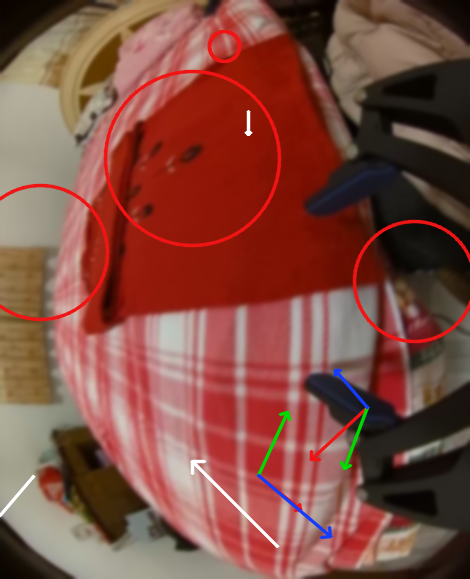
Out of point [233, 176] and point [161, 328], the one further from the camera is point [161, 328].
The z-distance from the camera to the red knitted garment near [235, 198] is 0.162 m.
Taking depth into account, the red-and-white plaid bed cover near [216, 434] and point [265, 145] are 0.238 m apart.
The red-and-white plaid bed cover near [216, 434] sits 0.153 m from the camera.
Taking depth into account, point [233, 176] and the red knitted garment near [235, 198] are 0.022 m apart.
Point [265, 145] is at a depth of 0.150 m.
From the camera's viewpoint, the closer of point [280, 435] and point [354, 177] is point [354, 177].
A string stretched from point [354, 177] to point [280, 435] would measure 0.154 m.
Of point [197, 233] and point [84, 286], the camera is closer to point [197, 233].
